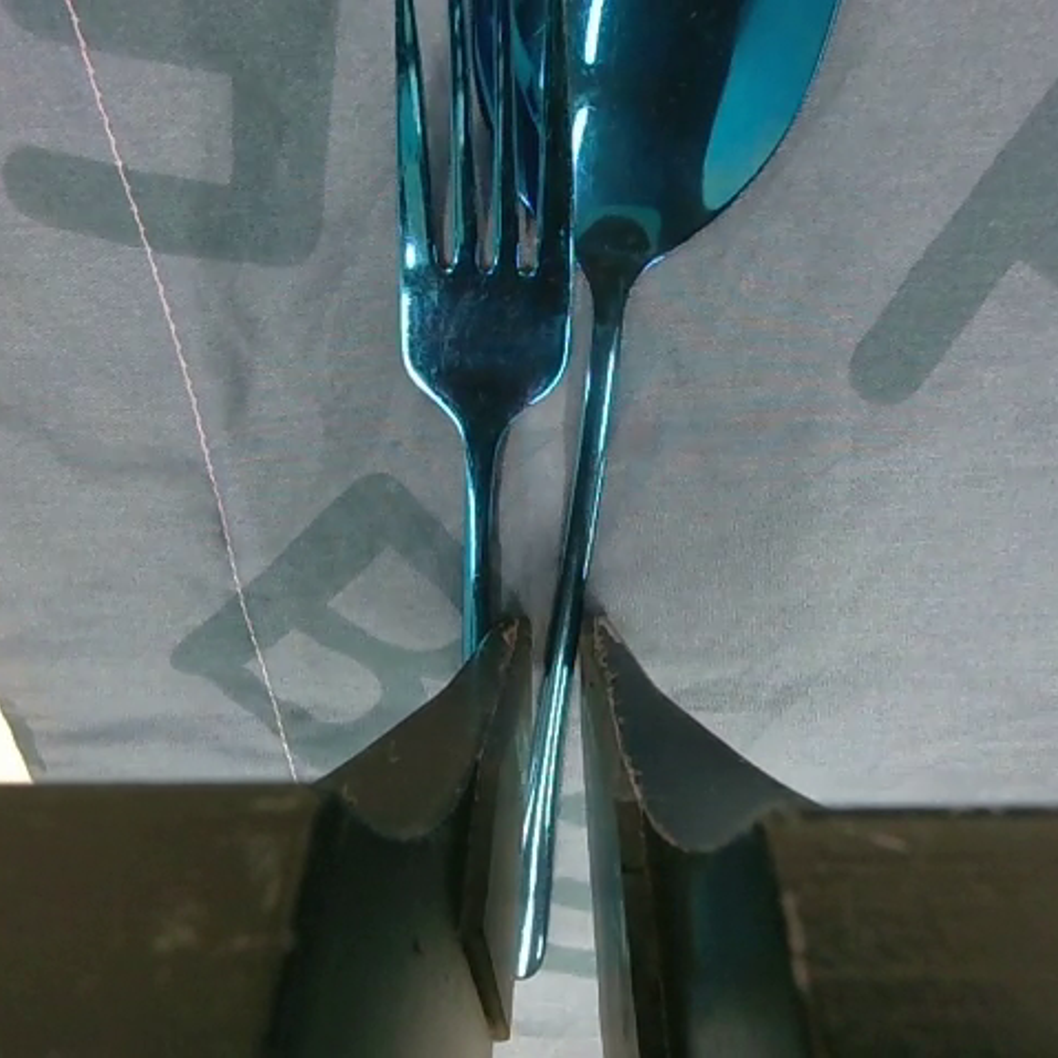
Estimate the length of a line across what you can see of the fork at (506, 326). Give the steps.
Actual size ~ 2.3 cm
Endpoints: (400, 328), (568, 325)
Size in the image = sqrt((568 - 400)**2 + (328 - 325)**2) = 168 px
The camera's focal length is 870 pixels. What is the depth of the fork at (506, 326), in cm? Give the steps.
Distance = focal length * actual size / size in the image = 870 * 2.3 / 168 = 11.9 cm
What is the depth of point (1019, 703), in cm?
15.0
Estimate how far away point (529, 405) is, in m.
0.12
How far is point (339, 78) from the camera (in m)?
0.10
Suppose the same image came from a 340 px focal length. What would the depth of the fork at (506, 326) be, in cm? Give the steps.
Distance = focal length * actual size / size in the image = 340 * 2.3 / 168 = 4.7 cm
